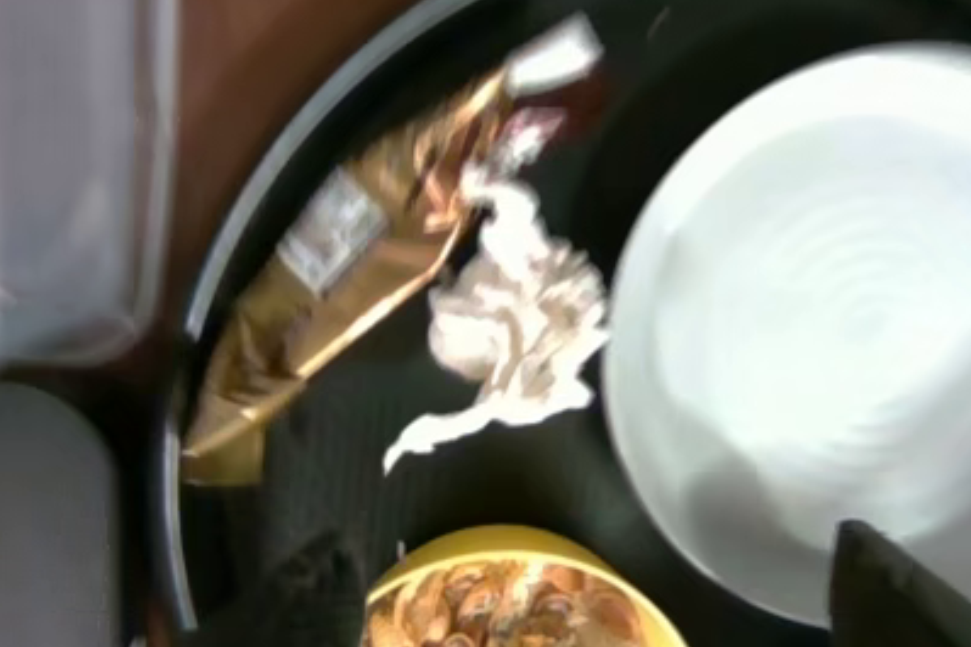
Looking through the wrist camera, on which side of the gripper would you find the gold-brown wrapper located at (x=354, y=268): left or right? Return JSON.
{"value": "left"}
After a horizontal flip (left swapped with right), which half of the image would the part of the pale green plate located at (x=894, y=324) be in, left or right? Return JSON.
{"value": "left"}
If the goal is to get the pale green plate located at (x=894, y=324) farther from the photo's vertical midline, should I tap its left or right side? Return JSON.
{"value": "left"}
If the gold-brown wrapper located at (x=354, y=268) and the white tissue located at (x=517, y=324) are sorted by x with reverse=False, which ends up last, the gold-brown wrapper located at (x=354, y=268) or the white tissue located at (x=517, y=324)? Return JSON.
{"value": "the white tissue"}
